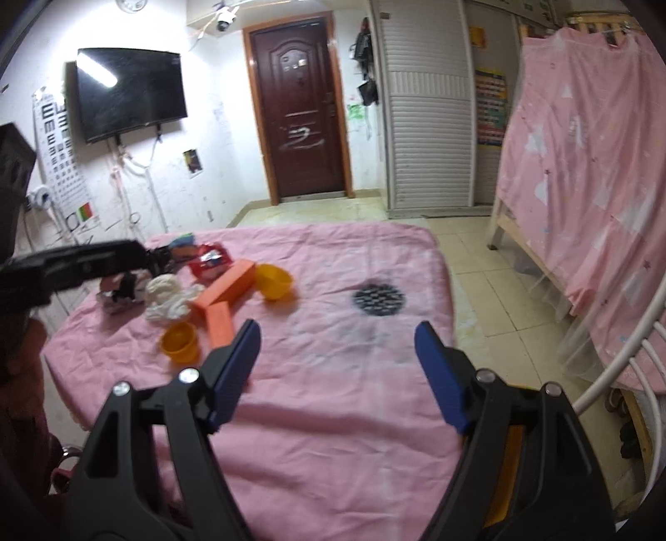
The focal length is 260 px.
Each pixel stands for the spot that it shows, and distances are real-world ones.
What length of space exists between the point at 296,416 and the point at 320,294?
139mm

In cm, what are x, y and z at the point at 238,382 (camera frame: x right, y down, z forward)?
(-3.5, 4.3, 8.0)

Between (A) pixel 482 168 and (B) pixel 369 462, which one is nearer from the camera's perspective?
(B) pixel 369 462

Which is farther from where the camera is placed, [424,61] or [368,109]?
[368,109]

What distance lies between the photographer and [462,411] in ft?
0.200

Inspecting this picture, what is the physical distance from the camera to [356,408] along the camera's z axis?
156 millimetres

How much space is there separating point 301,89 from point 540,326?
276.5cm

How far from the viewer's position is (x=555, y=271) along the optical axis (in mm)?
892

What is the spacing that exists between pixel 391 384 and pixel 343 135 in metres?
2.509

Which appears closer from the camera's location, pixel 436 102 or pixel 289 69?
pixel 436 102

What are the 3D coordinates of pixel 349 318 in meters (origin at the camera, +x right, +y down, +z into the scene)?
(0.011, 0.053, 0.236)

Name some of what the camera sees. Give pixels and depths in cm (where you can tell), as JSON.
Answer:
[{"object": "brown door", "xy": [300, 117], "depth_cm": 230.3}, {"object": "black mesh disc", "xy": [379, 300]}]

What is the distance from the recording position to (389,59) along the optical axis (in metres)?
1.406

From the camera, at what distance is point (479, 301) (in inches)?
47.96

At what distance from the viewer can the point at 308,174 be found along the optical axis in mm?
2624

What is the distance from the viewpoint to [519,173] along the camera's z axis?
1.153 metres

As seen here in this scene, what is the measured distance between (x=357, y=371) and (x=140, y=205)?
1.553m

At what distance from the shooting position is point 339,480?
116 millimetres
